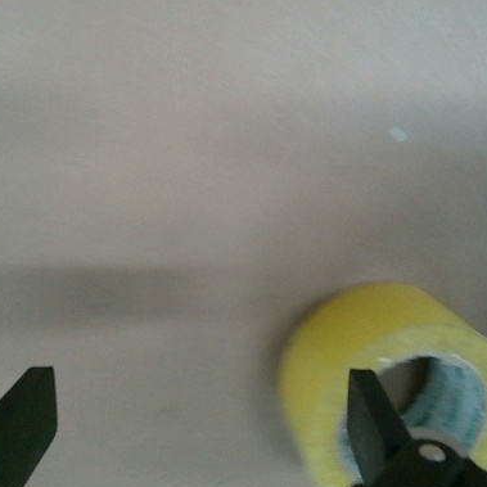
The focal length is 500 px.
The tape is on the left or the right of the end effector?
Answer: right
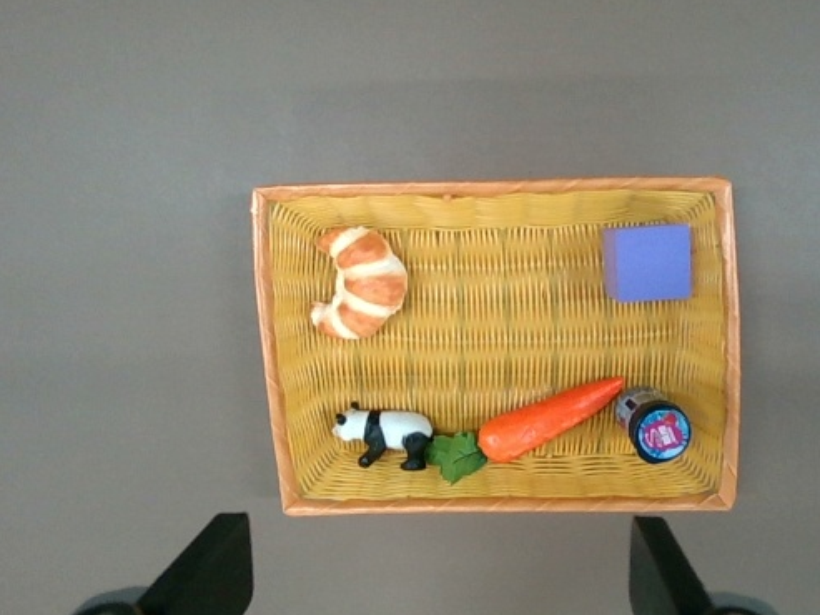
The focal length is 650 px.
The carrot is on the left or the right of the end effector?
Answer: right
